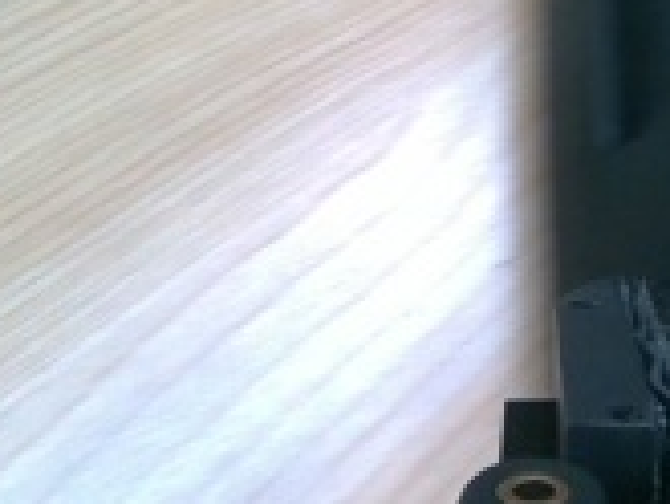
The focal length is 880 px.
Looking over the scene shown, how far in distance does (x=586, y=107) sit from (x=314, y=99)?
2.05 inches

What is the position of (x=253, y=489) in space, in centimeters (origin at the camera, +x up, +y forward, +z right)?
(-3.9, 14.9, -1.3)

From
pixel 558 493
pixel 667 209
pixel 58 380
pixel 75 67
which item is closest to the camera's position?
pixel 558 493

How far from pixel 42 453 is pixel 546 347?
0.085 meters

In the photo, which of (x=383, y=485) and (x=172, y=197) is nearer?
(x=383, y=485)

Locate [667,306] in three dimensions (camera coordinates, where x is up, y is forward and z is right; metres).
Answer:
(-0.006, 0.096, 0.038)

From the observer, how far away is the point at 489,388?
0.510 feet

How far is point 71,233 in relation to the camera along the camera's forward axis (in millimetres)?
167

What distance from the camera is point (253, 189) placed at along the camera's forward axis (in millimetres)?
170

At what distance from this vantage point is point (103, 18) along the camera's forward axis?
0.604 ft

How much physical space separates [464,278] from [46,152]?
76 millimetres

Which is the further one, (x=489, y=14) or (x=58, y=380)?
(x=489, y=14)

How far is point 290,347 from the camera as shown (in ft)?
0.520

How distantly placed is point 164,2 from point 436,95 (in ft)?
0.178

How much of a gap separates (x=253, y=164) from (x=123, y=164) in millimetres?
22

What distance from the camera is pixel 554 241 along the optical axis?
165 millimetres

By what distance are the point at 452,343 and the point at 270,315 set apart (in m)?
0.032

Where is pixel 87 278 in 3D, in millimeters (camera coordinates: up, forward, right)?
(-5, 163, -40)

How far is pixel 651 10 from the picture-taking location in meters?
0.173

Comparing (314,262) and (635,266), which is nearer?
(635,266)

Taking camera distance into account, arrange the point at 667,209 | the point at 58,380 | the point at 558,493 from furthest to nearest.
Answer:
the point at 58,380 → the point at 667,209 → the point at 558,493

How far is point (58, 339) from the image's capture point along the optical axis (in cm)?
15.9

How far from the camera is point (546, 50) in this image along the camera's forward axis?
183mm
